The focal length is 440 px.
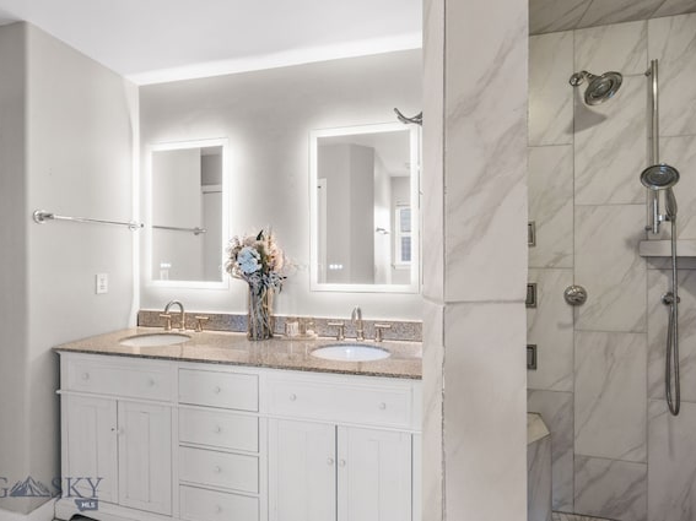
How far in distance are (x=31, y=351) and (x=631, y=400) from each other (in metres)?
2.84

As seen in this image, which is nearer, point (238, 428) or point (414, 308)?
point (238, 428)

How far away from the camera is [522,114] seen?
46 centimetres

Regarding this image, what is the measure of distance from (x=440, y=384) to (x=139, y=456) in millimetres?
2025

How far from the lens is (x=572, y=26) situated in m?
2.09

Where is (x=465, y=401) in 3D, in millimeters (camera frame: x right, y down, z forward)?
(122, 147, 456)

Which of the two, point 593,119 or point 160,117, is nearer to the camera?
point 593,119

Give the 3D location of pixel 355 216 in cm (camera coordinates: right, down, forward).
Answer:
(4, -24, 242)

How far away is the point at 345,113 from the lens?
2.40 meters

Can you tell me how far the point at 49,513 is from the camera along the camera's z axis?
2140mm

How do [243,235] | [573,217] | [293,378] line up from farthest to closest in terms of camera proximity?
[243,235], [573,217], [293,378]

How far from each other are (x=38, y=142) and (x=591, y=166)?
266 centimetres

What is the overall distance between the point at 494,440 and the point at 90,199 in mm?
2579

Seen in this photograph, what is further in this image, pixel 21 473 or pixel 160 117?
pixel 160 117

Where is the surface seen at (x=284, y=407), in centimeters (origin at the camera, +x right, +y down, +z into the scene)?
(-27, 62, 183)

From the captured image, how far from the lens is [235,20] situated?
207cm

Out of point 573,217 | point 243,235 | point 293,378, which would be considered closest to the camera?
point 293,378

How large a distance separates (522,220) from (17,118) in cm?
243

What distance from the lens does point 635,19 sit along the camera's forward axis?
2027mm

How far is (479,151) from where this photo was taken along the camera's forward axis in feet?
1.50

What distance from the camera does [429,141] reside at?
55 centimetres

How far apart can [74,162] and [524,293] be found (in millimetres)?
2533

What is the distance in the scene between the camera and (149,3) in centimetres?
193
